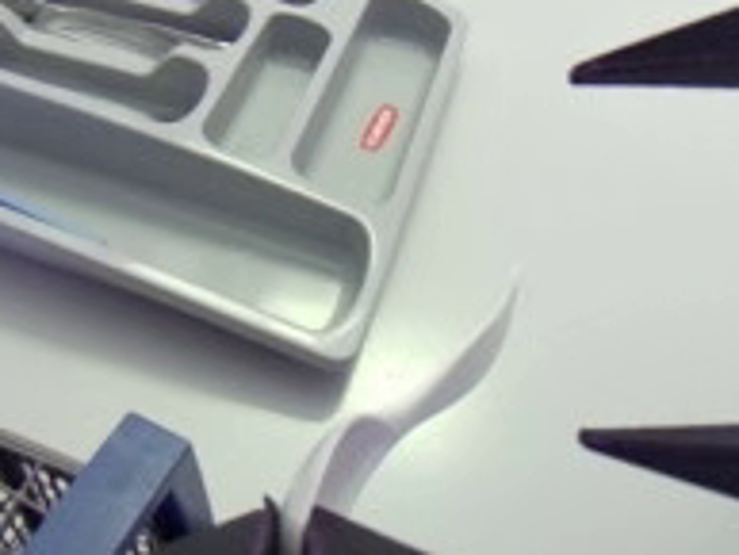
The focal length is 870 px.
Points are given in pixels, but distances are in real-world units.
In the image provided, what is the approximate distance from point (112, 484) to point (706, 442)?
4.89 inches

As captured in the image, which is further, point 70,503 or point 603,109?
point 603,109

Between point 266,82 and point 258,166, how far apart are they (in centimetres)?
10.3

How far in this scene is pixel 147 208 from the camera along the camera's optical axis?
46.8cm

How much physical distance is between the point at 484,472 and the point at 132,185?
0.246m

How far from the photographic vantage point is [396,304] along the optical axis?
462mm

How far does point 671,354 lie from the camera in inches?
18.70

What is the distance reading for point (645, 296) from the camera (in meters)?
0.494

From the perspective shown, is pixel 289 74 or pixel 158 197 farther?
pixel 289 74

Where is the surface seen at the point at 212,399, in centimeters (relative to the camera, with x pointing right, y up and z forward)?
(-7.6, -5.9, 41.2)

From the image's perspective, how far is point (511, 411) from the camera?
0.436 meters

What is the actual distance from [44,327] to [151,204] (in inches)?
3.71

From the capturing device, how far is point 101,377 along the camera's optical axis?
1.340 ft

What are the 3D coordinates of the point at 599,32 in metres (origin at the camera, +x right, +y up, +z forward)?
(0.179, 0.188, 0.635)

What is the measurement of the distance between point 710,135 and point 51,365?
0.466m

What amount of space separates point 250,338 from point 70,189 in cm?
15.1

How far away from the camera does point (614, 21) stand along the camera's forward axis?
648 millimetres

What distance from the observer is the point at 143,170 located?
461 millimetres

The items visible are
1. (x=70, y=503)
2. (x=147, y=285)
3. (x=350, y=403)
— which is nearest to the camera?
(x=70, y=503)

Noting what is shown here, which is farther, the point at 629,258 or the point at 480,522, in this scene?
the point at 629,258

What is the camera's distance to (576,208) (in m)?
0.524

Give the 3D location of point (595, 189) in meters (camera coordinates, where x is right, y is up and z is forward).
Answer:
(0.144, 0.056, 0.537)

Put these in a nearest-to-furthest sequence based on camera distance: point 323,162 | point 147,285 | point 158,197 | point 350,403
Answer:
1. point 147,285
2. point 350,403
3. point 158,197
4. point 323,162
